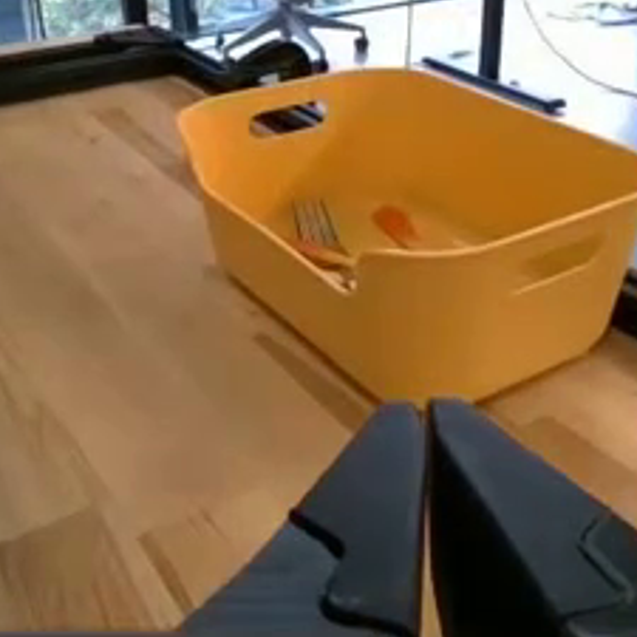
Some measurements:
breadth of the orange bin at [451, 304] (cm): 21.4
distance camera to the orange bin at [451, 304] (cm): 32.6
